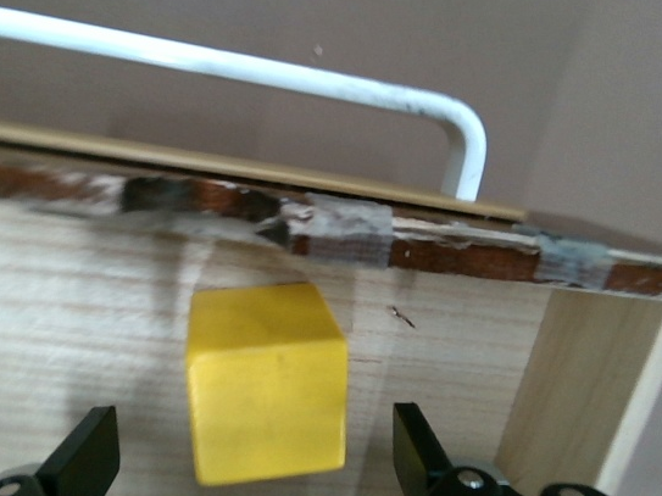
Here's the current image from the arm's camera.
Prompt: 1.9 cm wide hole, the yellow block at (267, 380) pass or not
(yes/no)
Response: no

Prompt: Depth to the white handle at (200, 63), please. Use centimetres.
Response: 13.0 cm

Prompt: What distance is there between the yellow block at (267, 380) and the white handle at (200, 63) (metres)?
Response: 0.090 m

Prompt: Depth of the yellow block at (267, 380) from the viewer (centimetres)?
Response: 13.2 cm

